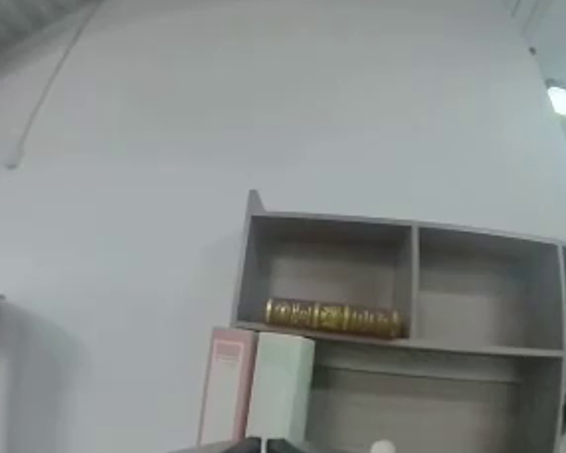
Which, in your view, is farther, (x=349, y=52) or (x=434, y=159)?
(x=349, y=52)

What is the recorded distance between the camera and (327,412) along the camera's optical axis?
0.52 meters

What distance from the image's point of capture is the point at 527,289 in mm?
555

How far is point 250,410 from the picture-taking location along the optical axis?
1.053 ft

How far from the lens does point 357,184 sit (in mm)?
730

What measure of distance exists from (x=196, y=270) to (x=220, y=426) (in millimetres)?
425

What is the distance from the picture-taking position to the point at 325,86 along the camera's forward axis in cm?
87.5

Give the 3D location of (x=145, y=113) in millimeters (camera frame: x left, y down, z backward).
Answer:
(443, -390, -939)

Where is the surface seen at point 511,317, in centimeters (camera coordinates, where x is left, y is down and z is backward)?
(-50.9, 17.4, -55.7)

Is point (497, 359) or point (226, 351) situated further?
point (497, 359)

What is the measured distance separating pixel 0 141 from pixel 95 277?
1049mm

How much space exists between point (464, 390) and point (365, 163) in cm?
56.7

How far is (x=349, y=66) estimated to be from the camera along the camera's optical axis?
901 millimetres

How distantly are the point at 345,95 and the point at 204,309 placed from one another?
69.6cm

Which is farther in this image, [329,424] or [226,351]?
[329,424]

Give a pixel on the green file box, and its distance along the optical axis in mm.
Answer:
[278,386], 326 mm

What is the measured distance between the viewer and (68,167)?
2.983ft

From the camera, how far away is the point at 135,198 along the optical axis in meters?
0.80

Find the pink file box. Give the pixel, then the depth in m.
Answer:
(224, 382), 0.339 m
